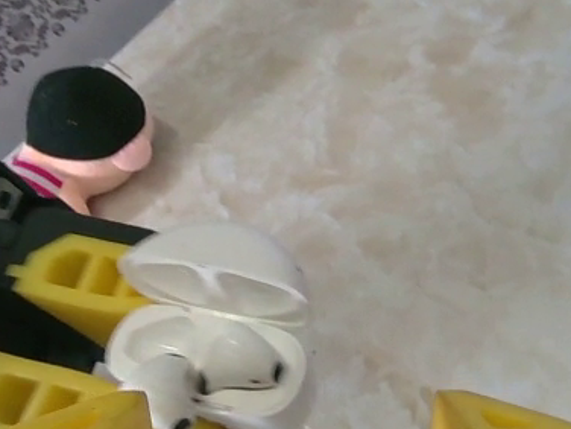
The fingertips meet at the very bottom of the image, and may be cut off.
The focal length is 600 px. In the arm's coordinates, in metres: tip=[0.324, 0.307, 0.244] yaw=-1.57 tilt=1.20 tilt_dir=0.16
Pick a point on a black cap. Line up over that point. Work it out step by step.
Black cap: at (90, 127)
Going straight down, the gripper lands: below the picture
Offset right in the picture ≈ -0.223 m
Offset up in the picture ≈ 0.308 m
Picture right, in the arm's axes = (cos(yaw), sin(yaw)) = (cos(-1.57), sin(-1.57)) = (0.001, -1.000)
Picture up, in the arm's axes = (-sin(yaw), cos(yaw)) = (1.000, 0.001)
Move = offset right × picture right + offset up × picture up = -0.223 × (0.001, -1.000) + 0.308 × (1.000, 0.001) = (0.308, 0.223) m
Goal = tip + move = (0.324, 0.307) + (0.308, 0.223) = (0.632, 0.530) m
Distance to move = √(0.308² + 0.223²) = 0.380 m
Lined up before the move (within 0.02 m)? 0.380 ≥ 0.02, so no
